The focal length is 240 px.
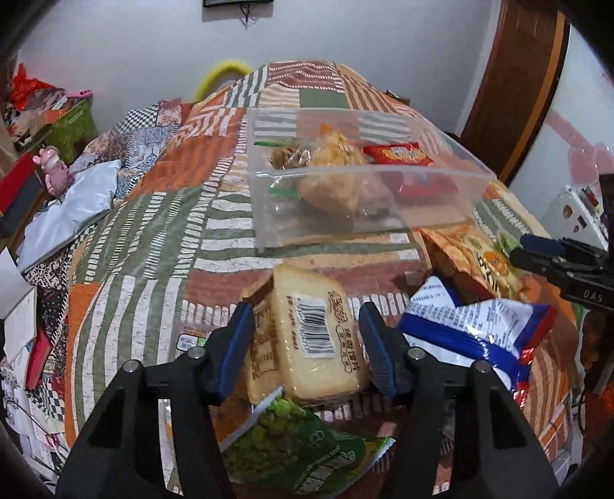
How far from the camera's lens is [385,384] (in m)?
0.070

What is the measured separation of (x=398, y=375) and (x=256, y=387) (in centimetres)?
6.5

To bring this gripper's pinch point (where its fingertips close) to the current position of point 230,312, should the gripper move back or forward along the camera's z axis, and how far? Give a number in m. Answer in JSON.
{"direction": "forward", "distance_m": 0.027}

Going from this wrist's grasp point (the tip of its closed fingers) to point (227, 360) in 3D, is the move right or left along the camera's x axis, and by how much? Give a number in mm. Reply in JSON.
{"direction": "left", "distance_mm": 28}

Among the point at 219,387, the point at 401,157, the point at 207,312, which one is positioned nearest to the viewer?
the point at 219,387

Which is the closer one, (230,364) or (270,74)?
(230,364)

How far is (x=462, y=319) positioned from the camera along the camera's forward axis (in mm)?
89

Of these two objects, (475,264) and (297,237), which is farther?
(297,237)

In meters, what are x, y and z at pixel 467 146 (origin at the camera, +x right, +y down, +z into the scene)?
(1.558, -0.993, 1.761)

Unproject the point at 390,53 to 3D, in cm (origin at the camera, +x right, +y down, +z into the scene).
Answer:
(58.7, -138.5, 117.9)

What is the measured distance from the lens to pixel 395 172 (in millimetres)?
163

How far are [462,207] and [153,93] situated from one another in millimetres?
1679

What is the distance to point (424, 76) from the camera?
4.425 feet

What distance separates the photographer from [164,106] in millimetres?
681

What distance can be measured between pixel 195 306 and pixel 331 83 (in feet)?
1.876

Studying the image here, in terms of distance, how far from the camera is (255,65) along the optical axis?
111.3cm

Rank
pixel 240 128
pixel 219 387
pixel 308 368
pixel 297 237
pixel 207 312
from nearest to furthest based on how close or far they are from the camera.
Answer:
pixel 219 387 < pixel 308 368 < pixel 207 312 < pixel 297 237 < pixel 240 128

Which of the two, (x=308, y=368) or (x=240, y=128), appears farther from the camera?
(x=240, y=128)

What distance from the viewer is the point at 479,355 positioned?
0.242 ft

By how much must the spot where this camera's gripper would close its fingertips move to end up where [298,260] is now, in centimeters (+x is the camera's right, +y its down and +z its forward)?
(-0.7, -2.4, 6.1)

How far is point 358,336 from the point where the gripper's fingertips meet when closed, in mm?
39

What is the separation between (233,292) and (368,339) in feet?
0.362

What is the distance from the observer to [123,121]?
0.614m

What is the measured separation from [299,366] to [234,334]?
1.24 inches

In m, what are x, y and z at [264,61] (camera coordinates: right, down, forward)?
(-0.270, -1.150, 1.110)

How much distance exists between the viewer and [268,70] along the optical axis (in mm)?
507

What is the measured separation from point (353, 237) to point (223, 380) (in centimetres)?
16.8
